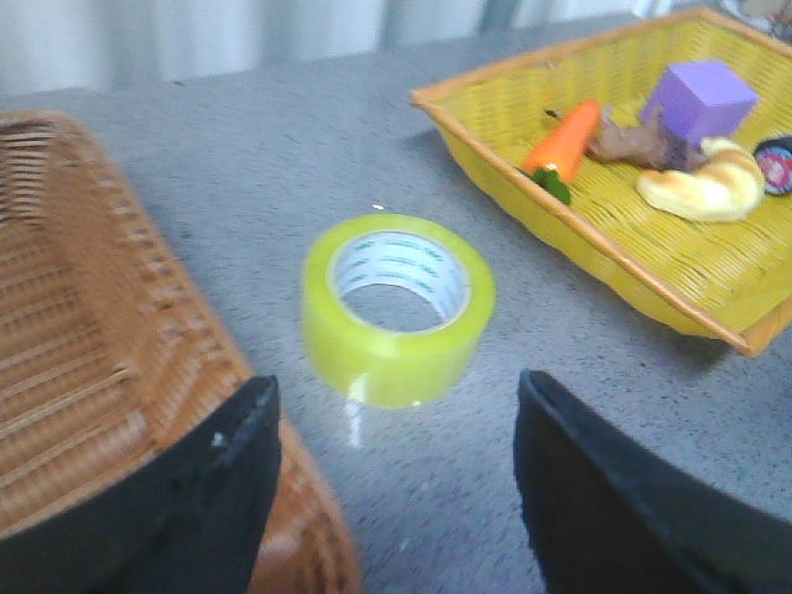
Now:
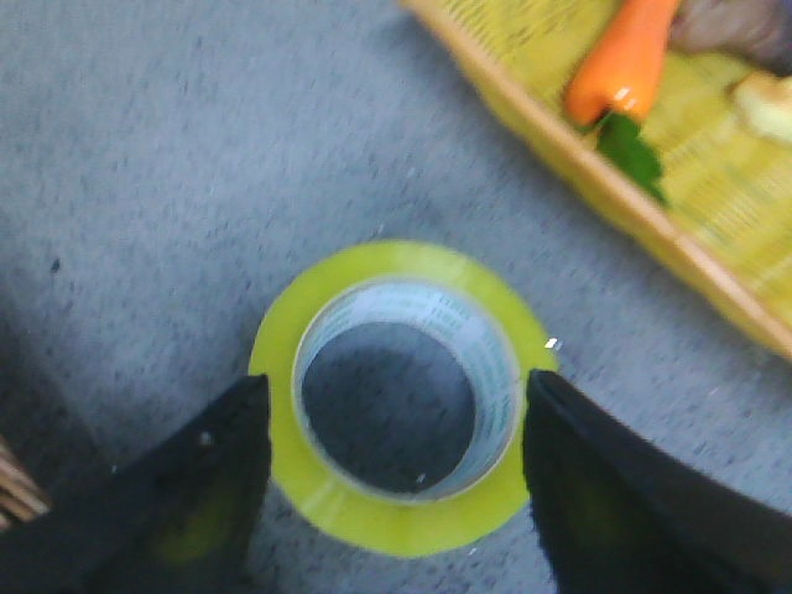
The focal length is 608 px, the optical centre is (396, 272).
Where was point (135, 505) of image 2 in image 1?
on the gripper
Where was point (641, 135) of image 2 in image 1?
[571, 202]
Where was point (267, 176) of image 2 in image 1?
[322, 204]
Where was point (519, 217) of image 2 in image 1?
[484, 240]
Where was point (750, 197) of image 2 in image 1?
[648, 242]
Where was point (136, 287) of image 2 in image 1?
[235, 250]
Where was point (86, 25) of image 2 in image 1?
[223, 124]
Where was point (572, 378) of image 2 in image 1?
[513, 330]
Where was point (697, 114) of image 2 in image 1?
[611, 194]
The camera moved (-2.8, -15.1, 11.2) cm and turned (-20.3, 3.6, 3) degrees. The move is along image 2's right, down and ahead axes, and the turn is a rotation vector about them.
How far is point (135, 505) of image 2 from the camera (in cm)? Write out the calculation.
In image 1: it moves with the camera, so can't triangulate
Estimated depth: about 6.8 cm
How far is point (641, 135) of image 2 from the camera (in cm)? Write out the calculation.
In image 1: (571, 202)
Lens distortion: small
Corrected for the turn = (571, 202) rotated by (20.3, -3.6, -3) degrees = (537, -42)
Disparity in y = -42 - 135 = -177 px
Pixels from centre = -42 - 272 = -314 px
Depth = (focal length * move down - pixels from centre * move ahead) / disparity = (608 * (-15.1) - (-314) * 11.2) / (-177) = (-9180.8 - (-3516.8)) / (-177) = -5664 / (-177) = 32.0 cm
